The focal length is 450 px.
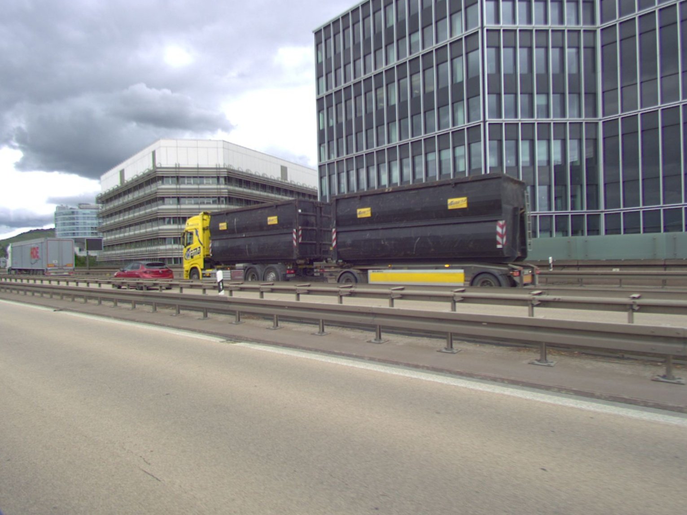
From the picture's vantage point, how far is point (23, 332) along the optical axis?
1023 cm

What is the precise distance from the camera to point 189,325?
1061 cm

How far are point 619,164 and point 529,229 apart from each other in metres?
36.3

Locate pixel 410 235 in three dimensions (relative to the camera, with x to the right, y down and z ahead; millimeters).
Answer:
(2260, -710, 15301)

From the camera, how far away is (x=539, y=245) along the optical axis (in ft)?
42.3

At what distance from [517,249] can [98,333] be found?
37.2 feet

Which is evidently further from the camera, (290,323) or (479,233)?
(479,233)

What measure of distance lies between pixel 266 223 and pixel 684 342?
1665cm

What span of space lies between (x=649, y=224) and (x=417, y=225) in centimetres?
3597

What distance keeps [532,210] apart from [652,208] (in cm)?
3557

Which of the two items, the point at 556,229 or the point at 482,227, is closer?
the point at 556,229

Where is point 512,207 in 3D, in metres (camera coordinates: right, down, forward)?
(4.84, -1.41, 13.19)

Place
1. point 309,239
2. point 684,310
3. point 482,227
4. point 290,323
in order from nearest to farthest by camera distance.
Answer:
point 684,310, point 290,323, point 482,227, point 309,239

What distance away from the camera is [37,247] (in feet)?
139

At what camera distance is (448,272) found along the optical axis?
14.5 metres

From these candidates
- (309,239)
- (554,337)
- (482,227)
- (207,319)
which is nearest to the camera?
(554,337)

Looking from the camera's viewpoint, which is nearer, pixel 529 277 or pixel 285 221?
pixel 529 277

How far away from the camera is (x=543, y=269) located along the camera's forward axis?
43.8 feet

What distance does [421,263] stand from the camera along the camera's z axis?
15781mm

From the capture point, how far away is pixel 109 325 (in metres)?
11.3

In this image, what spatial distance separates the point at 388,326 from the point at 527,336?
210 centimetres

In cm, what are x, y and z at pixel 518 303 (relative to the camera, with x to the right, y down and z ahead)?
(299, 77, 786)

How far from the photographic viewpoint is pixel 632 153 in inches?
1658
